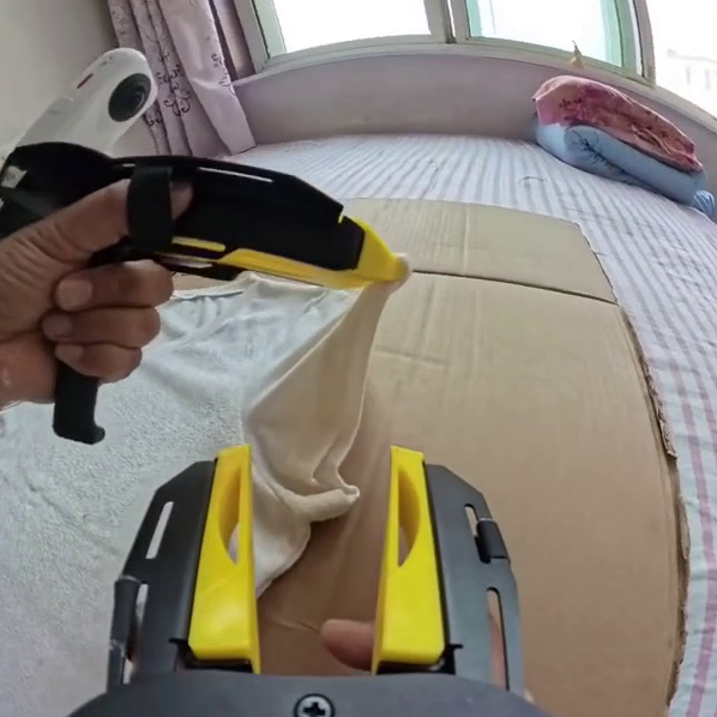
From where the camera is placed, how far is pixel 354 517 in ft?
0.86

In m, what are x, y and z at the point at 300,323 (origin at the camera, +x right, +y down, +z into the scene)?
(-0.076, -0.049, 0.457)

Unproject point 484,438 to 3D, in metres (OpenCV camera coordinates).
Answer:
(0.123, 0.070, 0.312)

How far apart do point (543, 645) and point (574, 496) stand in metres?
0.13

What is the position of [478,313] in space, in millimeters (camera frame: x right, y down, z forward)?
(160, -65, 452)

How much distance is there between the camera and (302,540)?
9.41 inches

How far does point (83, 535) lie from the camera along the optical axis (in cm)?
25.9

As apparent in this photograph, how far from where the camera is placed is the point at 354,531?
0.835 ft

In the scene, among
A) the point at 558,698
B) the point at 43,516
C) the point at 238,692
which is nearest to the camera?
the point at 238,692

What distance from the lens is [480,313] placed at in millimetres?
452

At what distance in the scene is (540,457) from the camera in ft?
0.96

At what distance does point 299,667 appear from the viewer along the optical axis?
17.3cm

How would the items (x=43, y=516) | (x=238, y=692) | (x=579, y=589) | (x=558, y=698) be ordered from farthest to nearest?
(x=43, y=516) > (x=579, y=589) > (x=558, y=698) > (x=238, y=692)

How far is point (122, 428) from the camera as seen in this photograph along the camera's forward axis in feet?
1.21

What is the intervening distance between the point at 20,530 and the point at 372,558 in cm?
46.9

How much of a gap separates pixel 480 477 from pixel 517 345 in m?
0.19

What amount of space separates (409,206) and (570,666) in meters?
0.82

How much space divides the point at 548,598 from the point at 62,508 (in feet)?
1.75

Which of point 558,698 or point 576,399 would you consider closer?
point 558,698

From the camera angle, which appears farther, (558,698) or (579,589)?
(579,589)

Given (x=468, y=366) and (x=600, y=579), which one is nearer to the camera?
(x=600, y=579)

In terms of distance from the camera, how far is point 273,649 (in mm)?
183

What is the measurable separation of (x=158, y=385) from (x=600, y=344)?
0.60 metres
